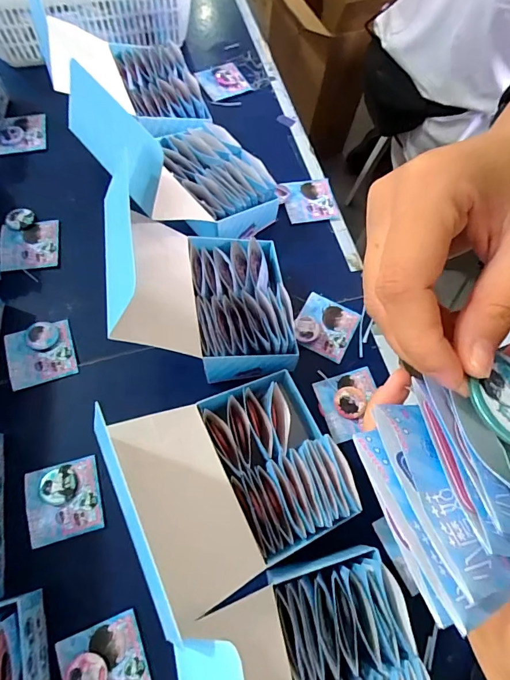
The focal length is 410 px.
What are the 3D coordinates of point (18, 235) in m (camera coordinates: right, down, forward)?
(-0.293, -0.130, 0.510)

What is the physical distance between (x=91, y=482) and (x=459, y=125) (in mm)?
905

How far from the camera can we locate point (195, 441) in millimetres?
349

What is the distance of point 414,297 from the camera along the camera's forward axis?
5.04 inches

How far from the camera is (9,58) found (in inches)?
24.51

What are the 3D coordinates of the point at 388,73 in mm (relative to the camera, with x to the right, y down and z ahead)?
(267, -534, 822)

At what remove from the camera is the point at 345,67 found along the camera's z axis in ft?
4.058

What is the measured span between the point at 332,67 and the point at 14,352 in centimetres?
124.3

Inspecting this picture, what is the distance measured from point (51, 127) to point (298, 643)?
0.678 meters

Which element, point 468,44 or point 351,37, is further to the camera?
point 351,37

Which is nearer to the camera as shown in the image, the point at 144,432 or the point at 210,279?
the point at 144,432

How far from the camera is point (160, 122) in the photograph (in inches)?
20.22

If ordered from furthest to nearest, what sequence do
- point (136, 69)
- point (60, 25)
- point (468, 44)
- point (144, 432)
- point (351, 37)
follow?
point (351, 37), point (468, 44), point (136, 69), point (60, 25), point (144, 432)

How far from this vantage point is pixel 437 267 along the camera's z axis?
0.128 metres

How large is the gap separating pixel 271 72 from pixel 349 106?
2.876 feet

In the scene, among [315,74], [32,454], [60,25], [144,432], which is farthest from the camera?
[315,74]

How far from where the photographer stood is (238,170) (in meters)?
0.490

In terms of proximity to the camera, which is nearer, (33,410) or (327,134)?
(33,410)

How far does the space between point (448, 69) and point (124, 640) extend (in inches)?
37.73

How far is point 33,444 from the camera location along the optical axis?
43.3 centimetres

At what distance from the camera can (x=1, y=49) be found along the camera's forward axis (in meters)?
0.606

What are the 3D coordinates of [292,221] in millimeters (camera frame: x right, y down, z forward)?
(50, -159, 551)

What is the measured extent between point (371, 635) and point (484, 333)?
1.001 ft
